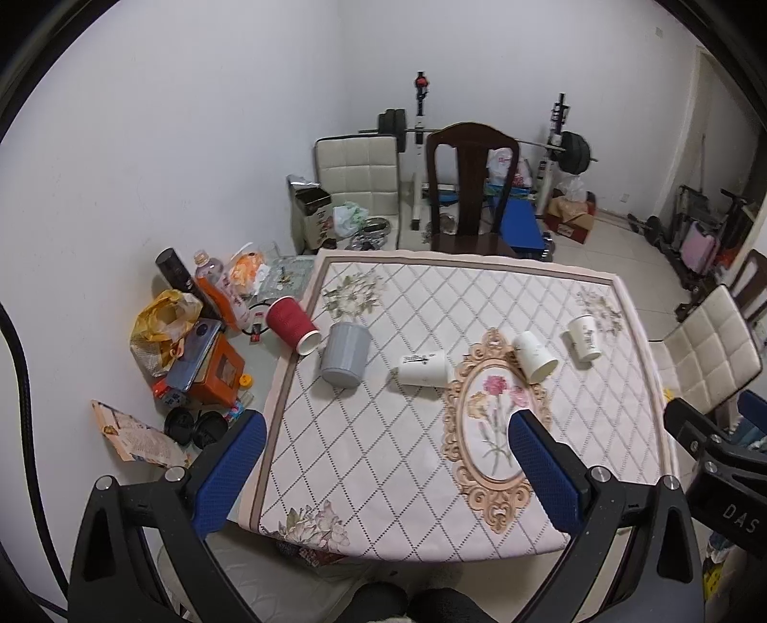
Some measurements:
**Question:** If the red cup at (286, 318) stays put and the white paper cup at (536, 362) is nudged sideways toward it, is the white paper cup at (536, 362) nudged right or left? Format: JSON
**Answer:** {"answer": "left"}

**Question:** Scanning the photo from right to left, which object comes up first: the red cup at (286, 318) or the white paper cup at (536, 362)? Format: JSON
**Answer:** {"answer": "the white paper cup"}

